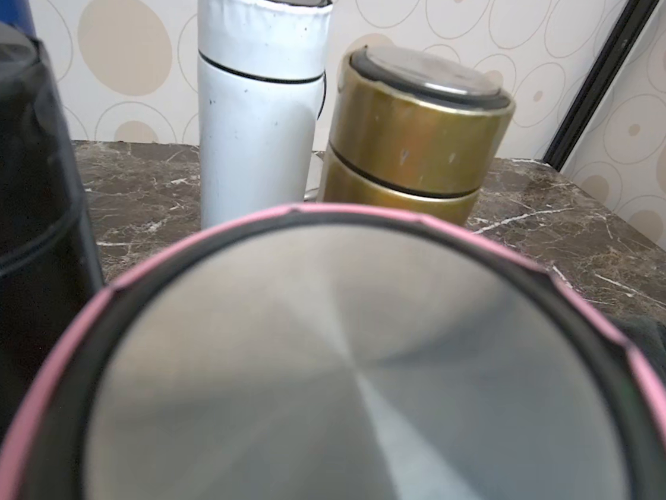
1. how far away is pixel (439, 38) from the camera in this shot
63.4 cm
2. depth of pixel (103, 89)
52.3 cm
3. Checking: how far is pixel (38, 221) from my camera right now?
8.2 cm
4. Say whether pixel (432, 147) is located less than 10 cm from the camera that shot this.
no
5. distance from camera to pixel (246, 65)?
18.5 cm
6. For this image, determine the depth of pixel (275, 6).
17.5 cm
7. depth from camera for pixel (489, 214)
57.6 cm
